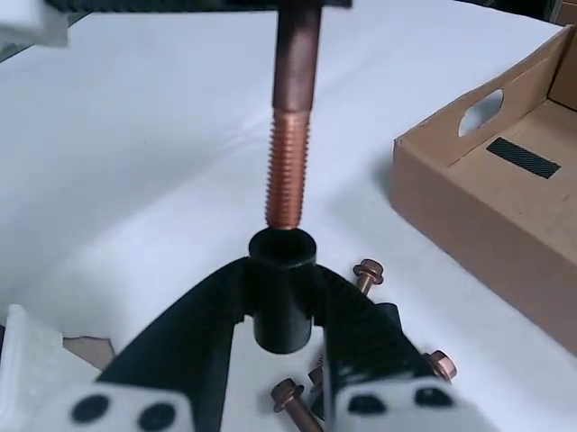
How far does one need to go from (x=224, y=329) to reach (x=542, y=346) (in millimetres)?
201

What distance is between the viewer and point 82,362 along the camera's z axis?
0.20 metres

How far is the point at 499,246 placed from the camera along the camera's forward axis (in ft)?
0.71

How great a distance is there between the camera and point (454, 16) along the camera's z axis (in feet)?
1.45

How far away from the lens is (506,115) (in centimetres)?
32.3

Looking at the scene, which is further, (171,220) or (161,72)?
(161,72)

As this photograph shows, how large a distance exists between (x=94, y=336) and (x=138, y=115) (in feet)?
0.73

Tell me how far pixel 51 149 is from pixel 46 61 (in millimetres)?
177

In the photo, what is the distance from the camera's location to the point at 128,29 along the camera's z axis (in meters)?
0.51

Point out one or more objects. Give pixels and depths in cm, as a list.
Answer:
- sleeve (281,270): 10.8 cm

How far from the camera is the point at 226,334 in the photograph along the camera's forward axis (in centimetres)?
10.0

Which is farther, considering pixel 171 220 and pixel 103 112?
pixel 103 112

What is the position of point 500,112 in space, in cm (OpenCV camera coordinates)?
(15.9, -8.0, 31.8)

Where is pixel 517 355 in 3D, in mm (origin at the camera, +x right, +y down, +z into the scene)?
(120, 76, 222)

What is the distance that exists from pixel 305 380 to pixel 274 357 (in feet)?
0.07

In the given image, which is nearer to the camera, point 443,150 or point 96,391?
point 96,391

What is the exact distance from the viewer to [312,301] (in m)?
0.12

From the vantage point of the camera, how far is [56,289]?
0.924 feet
